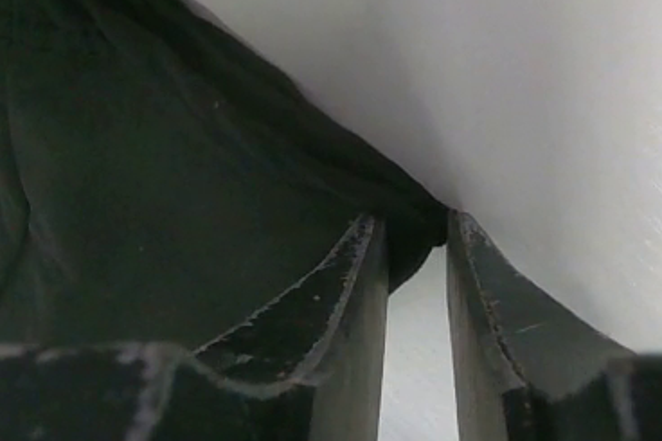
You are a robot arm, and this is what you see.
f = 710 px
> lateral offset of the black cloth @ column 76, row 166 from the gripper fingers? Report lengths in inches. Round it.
I'd say 4in left.
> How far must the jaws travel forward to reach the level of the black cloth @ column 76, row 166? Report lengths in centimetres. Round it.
That'd be 3cm.
